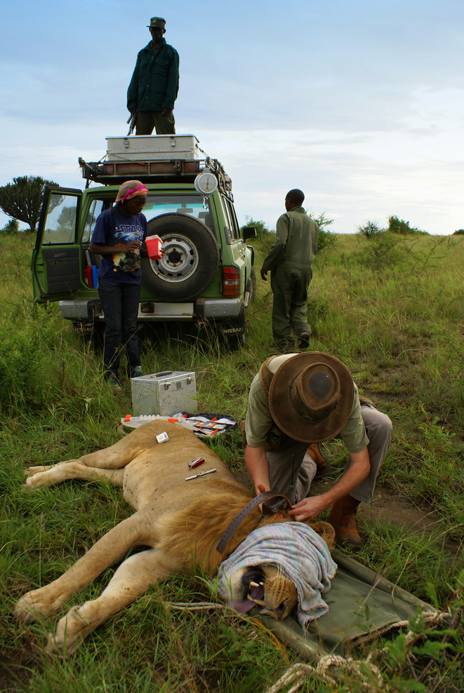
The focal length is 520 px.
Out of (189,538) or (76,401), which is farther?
(76,401)

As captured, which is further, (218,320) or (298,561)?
(218,320)

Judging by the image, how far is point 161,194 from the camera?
5.56m

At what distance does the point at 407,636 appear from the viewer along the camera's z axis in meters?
1.71

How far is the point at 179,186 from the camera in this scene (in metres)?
5.57

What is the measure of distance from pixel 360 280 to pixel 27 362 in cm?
715

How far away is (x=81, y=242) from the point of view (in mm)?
5609

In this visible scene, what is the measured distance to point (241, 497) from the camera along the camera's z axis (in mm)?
2541

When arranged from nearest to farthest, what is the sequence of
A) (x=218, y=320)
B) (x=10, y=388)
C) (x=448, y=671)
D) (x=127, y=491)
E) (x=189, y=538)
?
(x=448, y=671), (x=189, y=538), (x=127, y=491), (x=10, y=388), (x=218, y=320)

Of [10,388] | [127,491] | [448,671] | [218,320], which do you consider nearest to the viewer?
[448,671]

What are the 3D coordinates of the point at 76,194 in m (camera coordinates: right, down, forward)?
(-1.68, -1.64, 5.58)

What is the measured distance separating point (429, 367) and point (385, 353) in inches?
32.6

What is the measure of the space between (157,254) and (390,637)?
3.83m

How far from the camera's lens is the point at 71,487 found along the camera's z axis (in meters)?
3.03

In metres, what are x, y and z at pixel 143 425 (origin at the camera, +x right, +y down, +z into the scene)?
(-0.58, 0.51, 3.39)

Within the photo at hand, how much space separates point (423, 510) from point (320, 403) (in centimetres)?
129

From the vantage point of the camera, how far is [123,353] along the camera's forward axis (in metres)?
5.30

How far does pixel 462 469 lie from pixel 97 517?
88.6 inches

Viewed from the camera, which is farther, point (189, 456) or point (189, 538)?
point (189, 456)

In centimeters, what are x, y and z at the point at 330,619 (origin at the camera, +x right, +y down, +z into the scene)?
(39, 107, 207)

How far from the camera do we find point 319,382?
224 centimetres

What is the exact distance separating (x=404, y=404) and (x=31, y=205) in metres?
22.2

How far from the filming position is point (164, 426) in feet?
11.1
